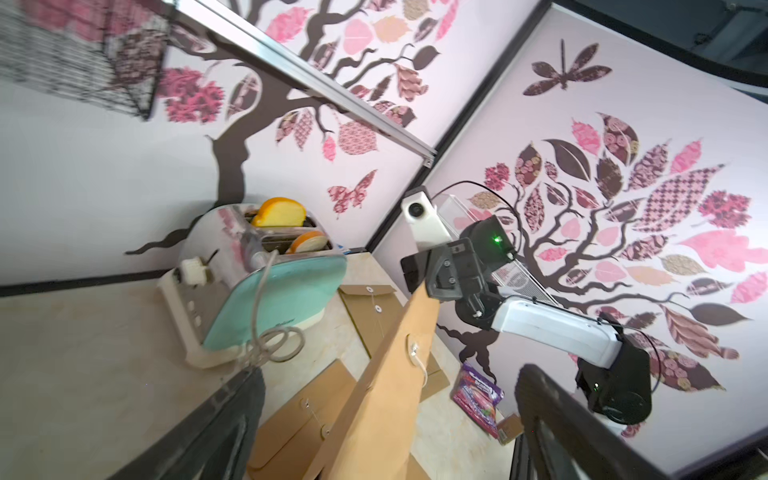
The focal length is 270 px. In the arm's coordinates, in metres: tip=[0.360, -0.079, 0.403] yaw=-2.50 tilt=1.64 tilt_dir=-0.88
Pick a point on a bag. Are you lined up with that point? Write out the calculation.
Bag: pixel (382, 395)
Spot straight below the gripper: below the picture
Offset right in the picture ~ 0.036 m
Offset up in the picture ~ 0.050 m
Picture right, in the arm's axes = (cos(yaw), sin(yaw)) = (cos(-2.50), sin(-2.50)) = (-0.801, -0.598)
Picture up, in the arm's axes = (-sin(yaw), cos(yaw)) = (0.598, -0.801)
Move = offset right * picture right + offset up * picture up = 0.036 * (-0.801, -0.598) + 0.050 * (0.598, -0.801) = (0.001, -0.062) m
Goal = tip + move = (0.360, -0.079) + (0.001, -0.062) = (0.361, -0.141) m
Distance to move = sqrt(0.001**2 + (-0.062)**2) = 0.062 m
Lined up (within 0.02 m)? 0.062 >= 0.02, so no
